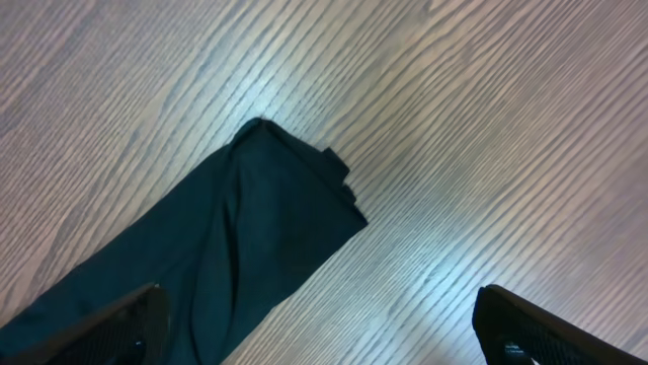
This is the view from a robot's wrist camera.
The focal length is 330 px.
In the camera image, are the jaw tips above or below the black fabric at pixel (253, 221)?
Below.
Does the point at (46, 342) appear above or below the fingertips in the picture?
Below.
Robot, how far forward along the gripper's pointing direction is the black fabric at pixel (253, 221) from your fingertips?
177 millimetres.
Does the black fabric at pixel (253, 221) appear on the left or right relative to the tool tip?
Left.
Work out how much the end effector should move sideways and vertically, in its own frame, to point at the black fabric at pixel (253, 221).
Left by 61 millimetres / down by 82 millimetres.
